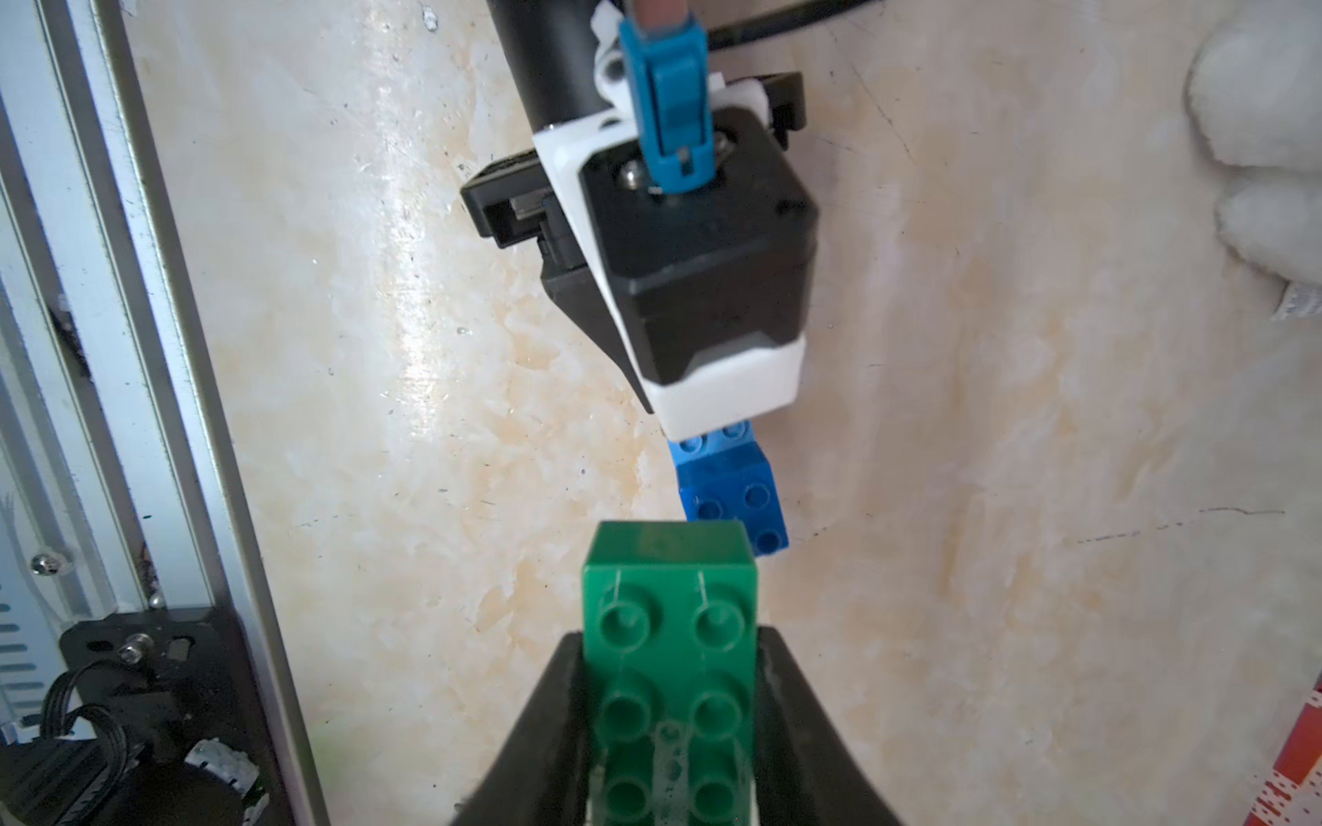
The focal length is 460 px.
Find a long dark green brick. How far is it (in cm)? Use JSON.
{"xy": [669, 593], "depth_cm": 8.3}
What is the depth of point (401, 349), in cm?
21.2
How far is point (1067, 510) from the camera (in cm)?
28.2
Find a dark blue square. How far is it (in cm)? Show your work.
Position in the image: (733, 500)
Edge pixels: (683, 507), (775, 482)
Span in pixels = √((775 - 683)² + (507 - 482)²) = 95 px
Actual span ≈ 3.2 cm
Distance = focal length · actual span / span in pixels = 460 · 3.2 / 95 = 15.5 cm
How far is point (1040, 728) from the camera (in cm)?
33.5
